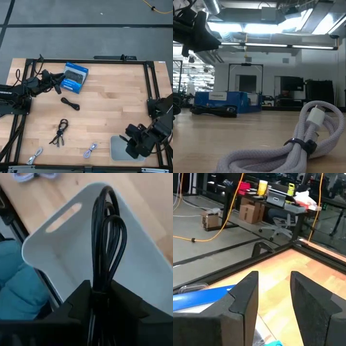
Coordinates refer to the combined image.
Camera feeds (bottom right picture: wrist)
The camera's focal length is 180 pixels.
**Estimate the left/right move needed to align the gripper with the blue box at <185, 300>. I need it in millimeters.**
Relative to the jaws, the side-to-side position of the blue box at <185, 300> is 128 mm to the left.

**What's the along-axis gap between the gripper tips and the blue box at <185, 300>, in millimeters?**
The remaining forward travel before the fingers are even with the blue box at <185, 300> is 143 mm.

